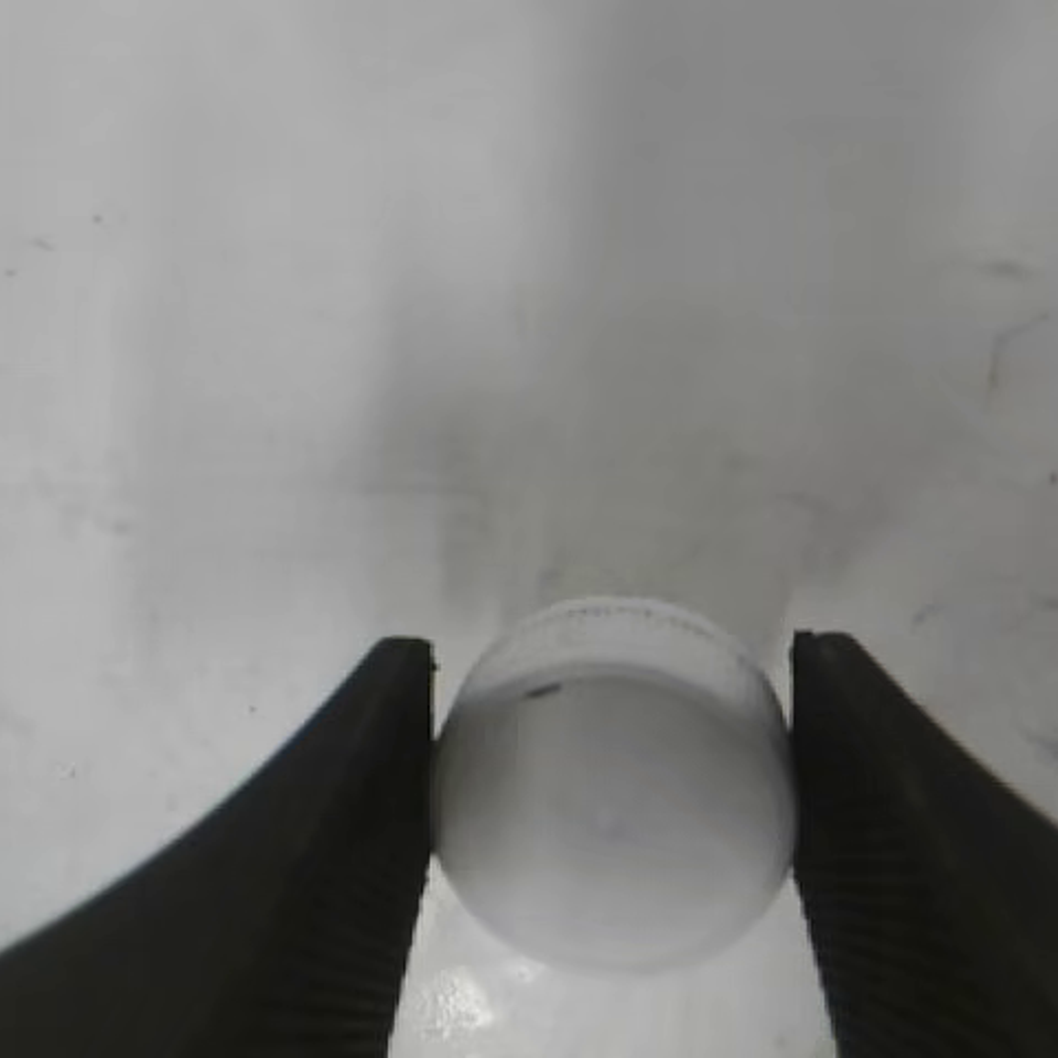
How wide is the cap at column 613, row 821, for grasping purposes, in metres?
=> roughly 0.036 m
